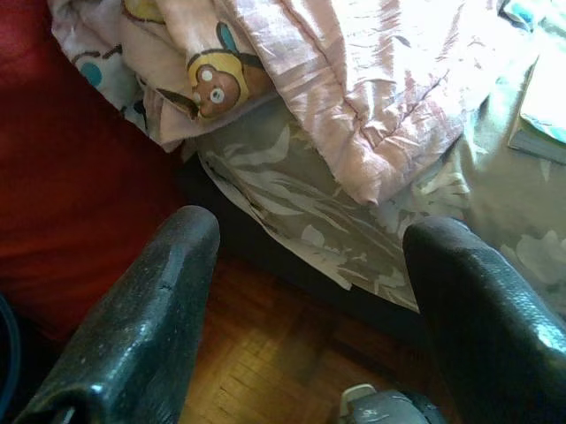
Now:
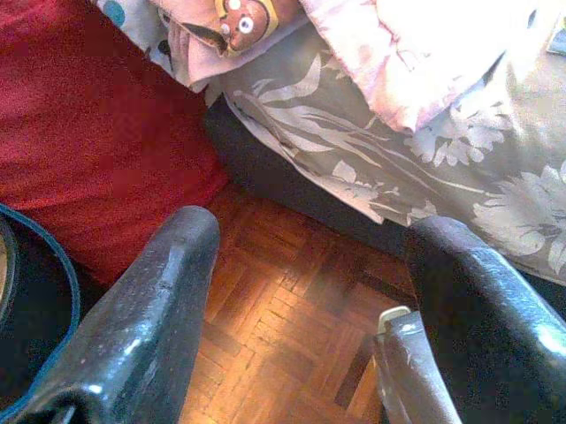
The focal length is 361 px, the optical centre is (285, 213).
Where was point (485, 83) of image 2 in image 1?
[442, 164]
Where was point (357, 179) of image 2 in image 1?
[326, 244]
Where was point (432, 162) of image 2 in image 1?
[396, 233]
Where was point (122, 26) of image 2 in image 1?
[98, 86]
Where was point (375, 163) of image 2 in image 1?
[343, 229]
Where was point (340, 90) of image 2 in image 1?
[308, 160]
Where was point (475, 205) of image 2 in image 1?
hidden
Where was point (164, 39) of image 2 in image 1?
[140, 100]
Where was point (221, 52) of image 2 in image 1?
[192, 117]
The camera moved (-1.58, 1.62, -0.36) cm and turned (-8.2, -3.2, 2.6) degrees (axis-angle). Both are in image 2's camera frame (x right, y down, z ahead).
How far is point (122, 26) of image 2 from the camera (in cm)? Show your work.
Same point in image 1: (98, 86)
Lens distortion: small
Without the rotation = (98, 86) rotated by (8.2, 3.2, -2.6) degrees = (106, 38)
Disparity in x = 106 − 122 = -16 px
Pixels from centre = 106 − 285 = -179 px
Depth = (focal length × move right − pixels from centre × move ahead) ÷ disparity = (361 × (-1.58) − (-179) × (-0.36)) ÷ (-16) = (-570.38 − 64.44) ÷ (-16) = -634.82 ÷ (-16) = 39.7 cm
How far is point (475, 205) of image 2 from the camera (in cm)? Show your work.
Same point in image 1: hidden, so can't triangulate
Depth by eye ≈ 39.5 cm
